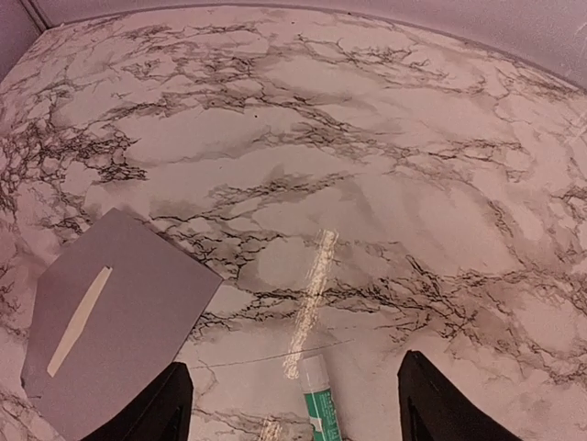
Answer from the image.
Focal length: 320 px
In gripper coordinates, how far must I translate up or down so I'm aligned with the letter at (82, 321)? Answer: 10.4 cm down.
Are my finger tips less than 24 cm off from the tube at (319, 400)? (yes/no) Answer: Yes.
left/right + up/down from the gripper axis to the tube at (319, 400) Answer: 2.2 cm right / 10.8 cm down.
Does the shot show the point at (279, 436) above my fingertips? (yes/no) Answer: No.
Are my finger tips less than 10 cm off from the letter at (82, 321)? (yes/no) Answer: No.
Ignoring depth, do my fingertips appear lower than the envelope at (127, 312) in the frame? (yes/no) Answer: Yes.
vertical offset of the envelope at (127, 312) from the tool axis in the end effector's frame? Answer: 9.2 cm down.
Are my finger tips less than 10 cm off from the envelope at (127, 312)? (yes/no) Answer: No.
